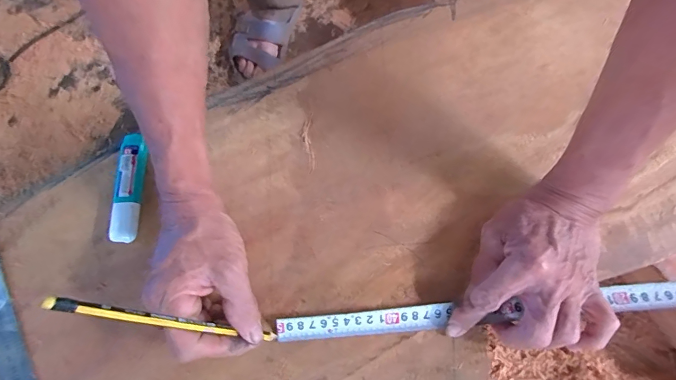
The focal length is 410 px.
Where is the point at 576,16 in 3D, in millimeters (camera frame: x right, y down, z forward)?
(259, -189, 445)

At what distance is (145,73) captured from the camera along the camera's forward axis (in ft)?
0.992

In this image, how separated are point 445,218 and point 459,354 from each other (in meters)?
0.119

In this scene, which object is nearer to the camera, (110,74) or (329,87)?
(329,87)

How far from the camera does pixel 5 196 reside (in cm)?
78.4

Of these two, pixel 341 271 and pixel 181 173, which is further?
pixel 341 271

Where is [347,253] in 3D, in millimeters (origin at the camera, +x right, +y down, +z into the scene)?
(9, 59, 377)

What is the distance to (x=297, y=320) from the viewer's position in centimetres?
35.6

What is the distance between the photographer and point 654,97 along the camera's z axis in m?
0.269

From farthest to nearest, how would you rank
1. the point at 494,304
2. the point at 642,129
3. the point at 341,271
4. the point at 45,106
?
the point at 45,106, the point at 341,271, the point at 494,304, the point at 642,129

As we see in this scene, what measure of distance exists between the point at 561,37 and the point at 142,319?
0.474 meters

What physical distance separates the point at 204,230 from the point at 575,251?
29.6cm

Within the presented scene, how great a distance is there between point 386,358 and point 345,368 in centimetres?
3.6

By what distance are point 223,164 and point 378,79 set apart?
179mm

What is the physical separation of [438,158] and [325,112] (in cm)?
12.1

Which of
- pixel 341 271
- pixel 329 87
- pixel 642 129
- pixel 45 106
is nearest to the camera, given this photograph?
pixel 642 129

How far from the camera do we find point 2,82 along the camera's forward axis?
834 millimetres

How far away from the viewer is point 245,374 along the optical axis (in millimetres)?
349

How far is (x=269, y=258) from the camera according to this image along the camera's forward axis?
0.378 metres

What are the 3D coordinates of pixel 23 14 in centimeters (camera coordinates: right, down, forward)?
(-69.3, -38.8, 90.4)

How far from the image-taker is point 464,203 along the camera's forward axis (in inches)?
15.48

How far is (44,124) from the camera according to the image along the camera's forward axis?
816 millimetres
